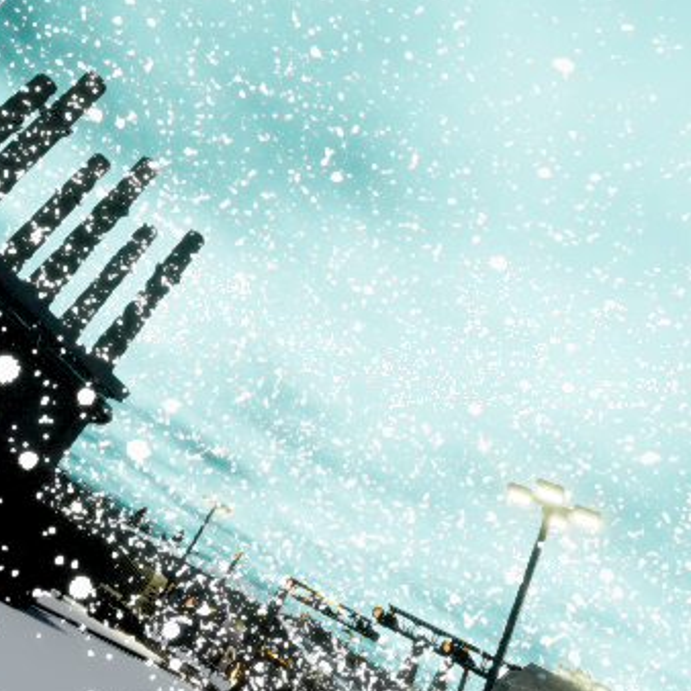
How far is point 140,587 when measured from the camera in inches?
1762

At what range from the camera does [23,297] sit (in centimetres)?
2882

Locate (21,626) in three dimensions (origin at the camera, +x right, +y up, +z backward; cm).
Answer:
(-1110, -947, -2199)

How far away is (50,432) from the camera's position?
33064 millimetres

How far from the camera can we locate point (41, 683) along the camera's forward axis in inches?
626

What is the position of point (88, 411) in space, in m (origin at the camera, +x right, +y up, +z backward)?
(-13.39, -3.34, -33.09)

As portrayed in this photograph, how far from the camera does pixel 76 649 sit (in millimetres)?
24987

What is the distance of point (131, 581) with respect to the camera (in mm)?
45246

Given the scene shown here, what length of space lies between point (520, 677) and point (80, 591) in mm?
2835

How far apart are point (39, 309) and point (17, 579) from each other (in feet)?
38.7

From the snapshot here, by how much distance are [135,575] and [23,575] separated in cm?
2104

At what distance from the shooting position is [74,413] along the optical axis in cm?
3381

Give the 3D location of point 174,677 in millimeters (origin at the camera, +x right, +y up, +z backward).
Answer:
(-10017, -18941, -38051)

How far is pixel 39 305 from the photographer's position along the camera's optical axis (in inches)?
1167

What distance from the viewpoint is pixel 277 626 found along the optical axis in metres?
75.7
